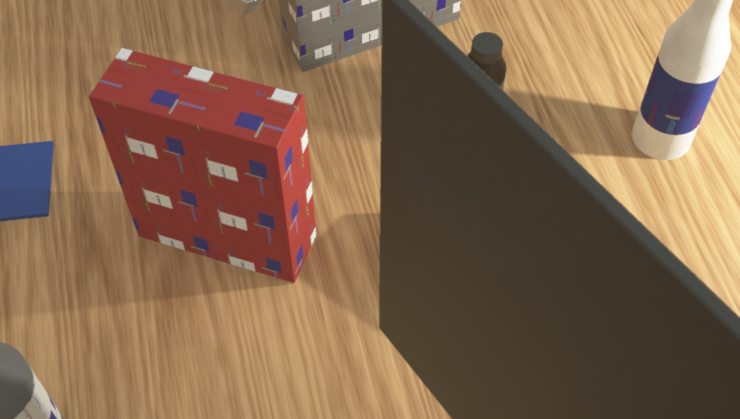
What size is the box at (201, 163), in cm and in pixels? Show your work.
True size ≈ 18.4 cm
Endpoints: (103, 137), (312, 192)
Apparent size = √((312 - 103)² + (192 - 137)²) = 216 px
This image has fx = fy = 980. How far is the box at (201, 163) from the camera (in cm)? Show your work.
Depth = focal length × true size / apparent size = 980 × 18.4 / 216 = 83.5 cm
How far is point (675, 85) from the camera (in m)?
0.91
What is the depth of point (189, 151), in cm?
79.1
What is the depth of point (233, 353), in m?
0.87
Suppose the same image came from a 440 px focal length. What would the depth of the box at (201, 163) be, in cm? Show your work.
Depth = focal length × true size / apparent size = 440 × 18.4 / 216 = 37.5 cm
